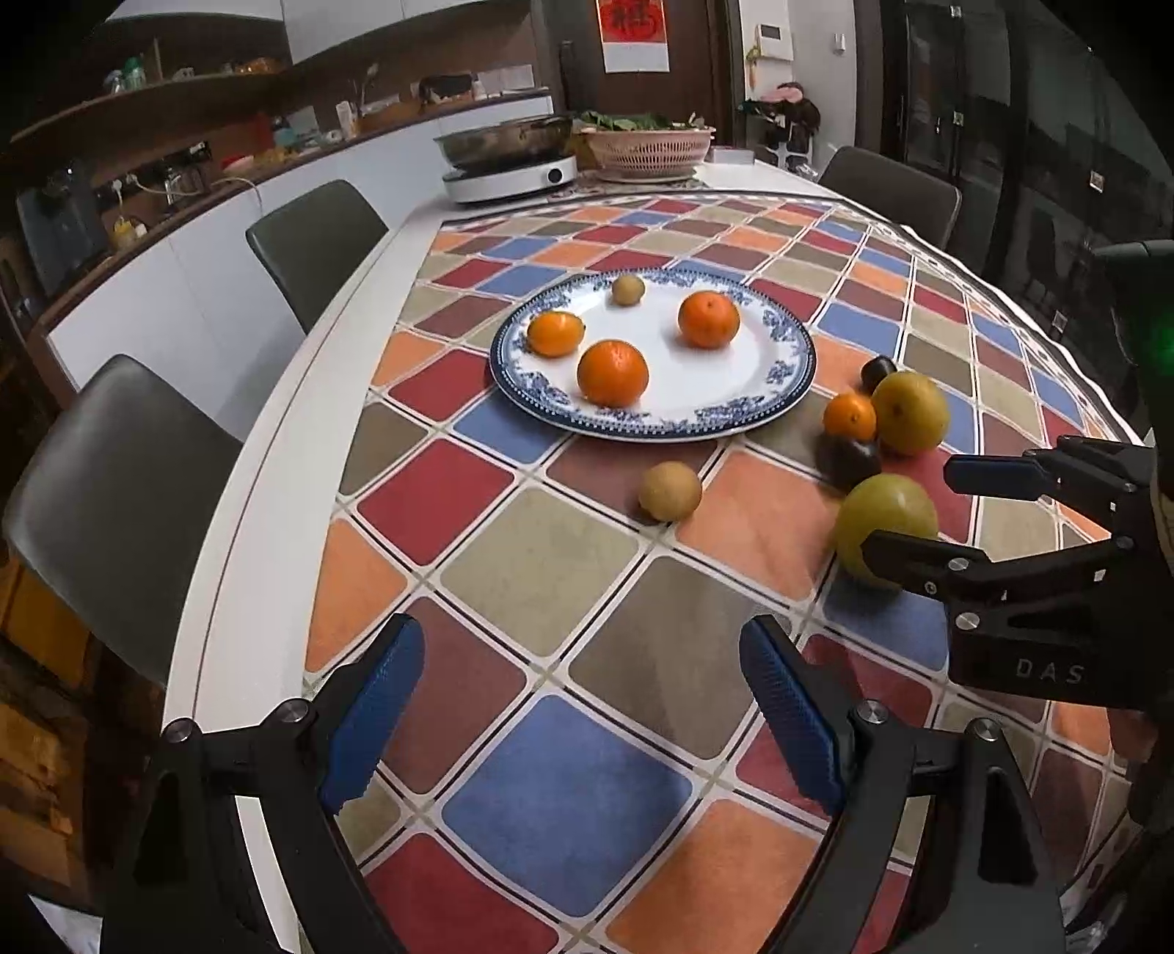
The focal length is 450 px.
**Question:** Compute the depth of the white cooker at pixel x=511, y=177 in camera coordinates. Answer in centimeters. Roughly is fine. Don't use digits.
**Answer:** Fifty-nine centimetres.

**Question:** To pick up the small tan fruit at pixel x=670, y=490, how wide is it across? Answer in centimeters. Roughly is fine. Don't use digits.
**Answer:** Three centimetres.

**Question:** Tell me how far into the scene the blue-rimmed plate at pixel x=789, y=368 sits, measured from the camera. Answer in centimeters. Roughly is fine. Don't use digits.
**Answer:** Twenty-five centimetres.

